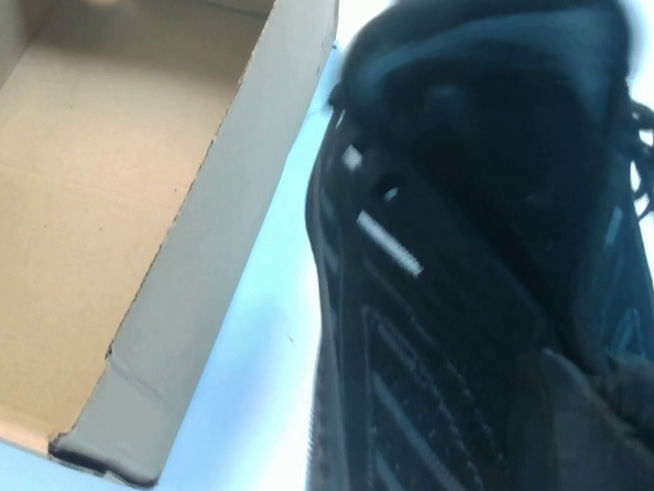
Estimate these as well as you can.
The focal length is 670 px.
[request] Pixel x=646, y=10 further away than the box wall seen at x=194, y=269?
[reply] Yes
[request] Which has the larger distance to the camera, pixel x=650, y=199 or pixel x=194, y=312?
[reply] Pixel x=650, y=199 is deeper.
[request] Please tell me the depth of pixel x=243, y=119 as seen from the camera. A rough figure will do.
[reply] Estimated at 31 cm.
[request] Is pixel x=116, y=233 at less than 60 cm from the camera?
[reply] Yes
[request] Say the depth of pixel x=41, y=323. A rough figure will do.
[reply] 38 cm, roughly.
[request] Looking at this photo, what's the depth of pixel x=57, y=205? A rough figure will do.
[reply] About 42 cm.
